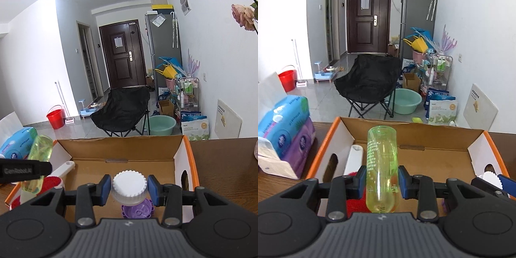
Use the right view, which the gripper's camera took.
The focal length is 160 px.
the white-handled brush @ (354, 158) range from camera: 29.5 centimetres.
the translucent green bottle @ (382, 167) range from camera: 13.5 centimetres.
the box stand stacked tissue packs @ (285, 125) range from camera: 23.3 centimetres.
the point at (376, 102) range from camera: 126.0 centimetres.
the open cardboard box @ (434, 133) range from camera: 33.2 centimetres.
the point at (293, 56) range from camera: 208.2 centimetres.
